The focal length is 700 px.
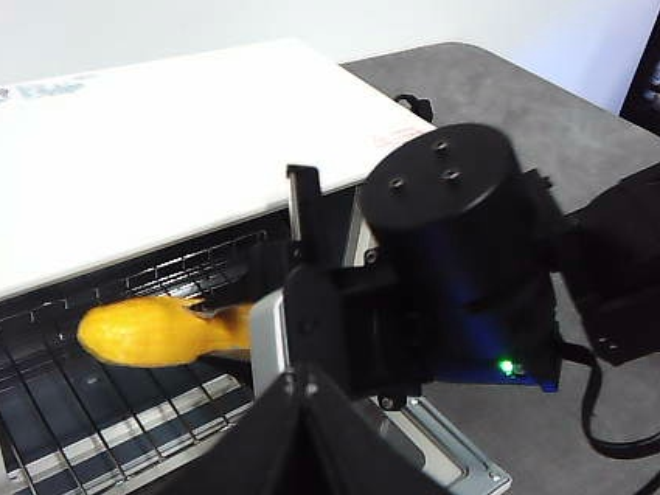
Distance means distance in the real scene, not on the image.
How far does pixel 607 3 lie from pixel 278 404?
148.5 cm

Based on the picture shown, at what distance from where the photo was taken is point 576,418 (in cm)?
57.4

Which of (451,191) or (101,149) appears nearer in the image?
(451,191)

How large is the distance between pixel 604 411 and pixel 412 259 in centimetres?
39.1

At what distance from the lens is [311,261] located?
315 millimetres

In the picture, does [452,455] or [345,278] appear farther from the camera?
[452,455]

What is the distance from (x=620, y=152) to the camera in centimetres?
93.7

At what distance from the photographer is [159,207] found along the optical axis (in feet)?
1.262

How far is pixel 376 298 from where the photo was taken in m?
0.297

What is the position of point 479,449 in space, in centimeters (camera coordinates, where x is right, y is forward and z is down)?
(10.3, 49.3, 14.0)

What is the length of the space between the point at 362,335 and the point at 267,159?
0.583 ft

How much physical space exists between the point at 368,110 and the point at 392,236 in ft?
0.849

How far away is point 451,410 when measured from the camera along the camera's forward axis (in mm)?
562

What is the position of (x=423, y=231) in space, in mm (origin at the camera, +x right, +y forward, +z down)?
(34, 257, -6)

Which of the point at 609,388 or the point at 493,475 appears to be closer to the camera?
the point at 493,475

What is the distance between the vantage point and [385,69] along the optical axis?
3.499 ft

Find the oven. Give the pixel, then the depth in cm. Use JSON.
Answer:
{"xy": [104, 154], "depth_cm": 41.9}

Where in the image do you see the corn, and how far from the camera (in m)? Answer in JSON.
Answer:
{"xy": [151, 331], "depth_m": 0.371}

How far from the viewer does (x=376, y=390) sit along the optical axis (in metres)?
0.304
